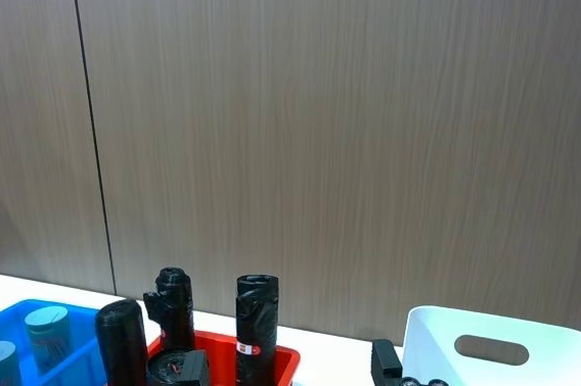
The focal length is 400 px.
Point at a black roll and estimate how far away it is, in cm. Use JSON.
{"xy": [256, 289], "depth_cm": 42.0}
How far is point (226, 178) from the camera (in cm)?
61.2
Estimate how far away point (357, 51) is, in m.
0.499
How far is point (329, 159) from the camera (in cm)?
55.3
